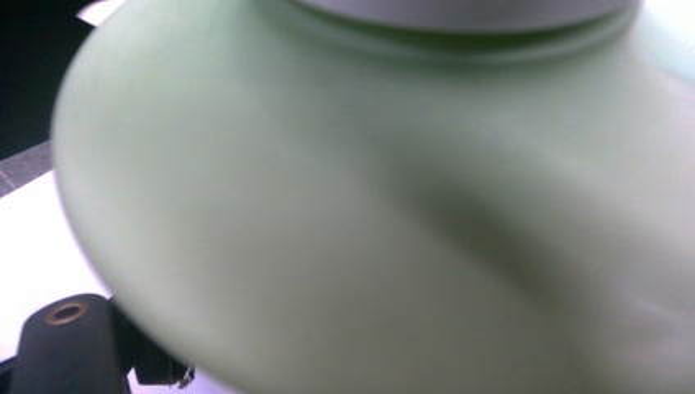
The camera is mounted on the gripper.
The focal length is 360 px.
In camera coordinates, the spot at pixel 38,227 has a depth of 34 cm.
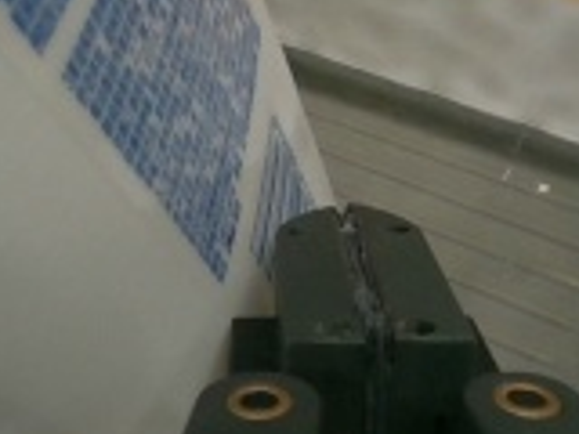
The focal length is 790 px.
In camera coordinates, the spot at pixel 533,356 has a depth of 17 cm.
